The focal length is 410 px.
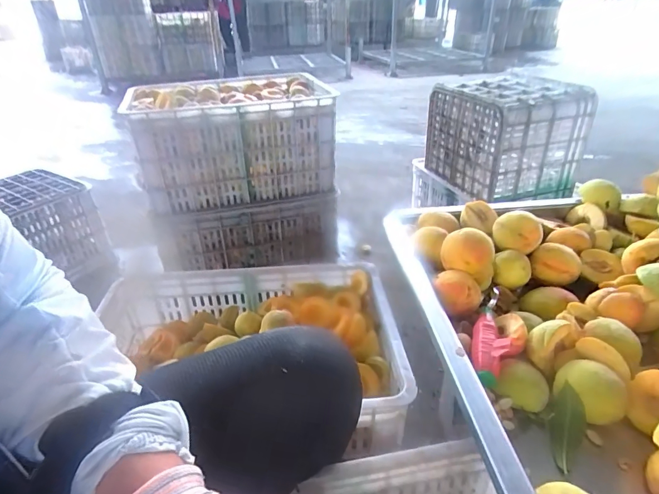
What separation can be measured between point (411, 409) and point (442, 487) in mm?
360

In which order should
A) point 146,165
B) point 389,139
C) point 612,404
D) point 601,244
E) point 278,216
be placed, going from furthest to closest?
point 389,139 > point 278,216 > point 146,165 > point 601,244 > point 612,404

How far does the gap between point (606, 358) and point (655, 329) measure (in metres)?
0.126

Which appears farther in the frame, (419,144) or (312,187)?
(419,144)

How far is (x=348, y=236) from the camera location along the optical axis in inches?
56.61

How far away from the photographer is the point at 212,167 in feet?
3.498

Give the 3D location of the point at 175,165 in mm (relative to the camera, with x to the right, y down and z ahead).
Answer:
(-385, -205, 1035)

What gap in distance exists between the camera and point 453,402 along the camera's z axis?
52.6 cm

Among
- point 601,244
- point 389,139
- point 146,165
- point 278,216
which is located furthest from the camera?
point 389,139

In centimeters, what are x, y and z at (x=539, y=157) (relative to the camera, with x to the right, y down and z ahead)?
(57.6, -24.5, 113.7)

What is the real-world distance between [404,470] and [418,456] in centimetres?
2.3

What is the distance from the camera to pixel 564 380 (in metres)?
0.393

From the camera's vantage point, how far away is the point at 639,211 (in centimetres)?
62.9

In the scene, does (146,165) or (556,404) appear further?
(146,165)

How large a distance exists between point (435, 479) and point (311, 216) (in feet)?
2.626

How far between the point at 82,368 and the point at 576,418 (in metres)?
0.404

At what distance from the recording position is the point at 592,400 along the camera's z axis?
37.7 centimetres

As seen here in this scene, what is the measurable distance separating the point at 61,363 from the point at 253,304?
0.636 meters

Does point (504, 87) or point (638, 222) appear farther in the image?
point (504, 87)

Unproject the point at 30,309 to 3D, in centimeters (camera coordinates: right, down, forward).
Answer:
(-19.5, 4.1, 27.0)

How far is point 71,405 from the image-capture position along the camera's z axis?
0.247 metres

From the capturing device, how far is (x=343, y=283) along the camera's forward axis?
2.883 ft

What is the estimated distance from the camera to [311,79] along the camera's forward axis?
126.5 cm
